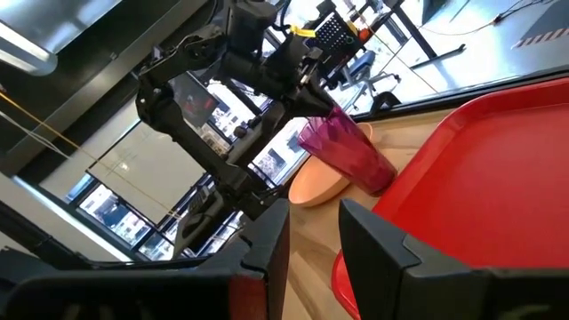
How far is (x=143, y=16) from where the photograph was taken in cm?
309.7

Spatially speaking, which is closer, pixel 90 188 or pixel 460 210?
pixel 460 210

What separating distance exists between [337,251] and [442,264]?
415mm

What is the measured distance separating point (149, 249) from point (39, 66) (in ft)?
6.955

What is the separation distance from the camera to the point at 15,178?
9.464 feet

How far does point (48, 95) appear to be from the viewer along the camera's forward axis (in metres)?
2.913

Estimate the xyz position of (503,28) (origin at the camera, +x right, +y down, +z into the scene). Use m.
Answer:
(1.838, -1.126, 2.450)

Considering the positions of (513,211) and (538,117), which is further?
(538,117)

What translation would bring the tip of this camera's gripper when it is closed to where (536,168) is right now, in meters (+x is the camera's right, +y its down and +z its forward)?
(0.246, -0.010, 0.187)

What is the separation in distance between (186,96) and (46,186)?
9.226 feet

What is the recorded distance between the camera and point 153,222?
3.217 meters

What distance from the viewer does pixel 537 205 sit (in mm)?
267

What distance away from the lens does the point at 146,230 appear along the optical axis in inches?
129.32

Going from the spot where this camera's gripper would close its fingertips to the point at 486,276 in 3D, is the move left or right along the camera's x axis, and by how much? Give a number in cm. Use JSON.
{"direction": "right", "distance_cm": 1.6}

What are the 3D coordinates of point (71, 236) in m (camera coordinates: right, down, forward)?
(-2.279, 0.795, 2.981)

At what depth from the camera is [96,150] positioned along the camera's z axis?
10.179 feet

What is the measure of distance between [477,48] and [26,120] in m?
4.380

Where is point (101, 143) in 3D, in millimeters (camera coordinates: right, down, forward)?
(-2042, -178, 3109)

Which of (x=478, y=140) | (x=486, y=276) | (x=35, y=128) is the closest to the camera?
(x=486, y=276)

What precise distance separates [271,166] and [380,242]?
3221 mm

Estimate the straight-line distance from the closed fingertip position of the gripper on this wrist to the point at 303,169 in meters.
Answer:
0.653

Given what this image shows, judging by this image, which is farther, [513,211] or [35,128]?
[35,128]

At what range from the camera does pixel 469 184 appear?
347mm

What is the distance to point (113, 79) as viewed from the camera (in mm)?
3065

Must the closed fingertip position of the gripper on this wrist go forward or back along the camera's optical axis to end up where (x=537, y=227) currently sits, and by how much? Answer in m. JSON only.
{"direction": "forward", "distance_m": 0.144}

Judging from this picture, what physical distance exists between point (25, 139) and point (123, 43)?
1379 mm

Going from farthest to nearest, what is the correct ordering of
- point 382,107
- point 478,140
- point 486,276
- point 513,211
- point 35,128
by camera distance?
point 35,128 → point 382,107 → point 478,140 → point 513,211 → point 486,276
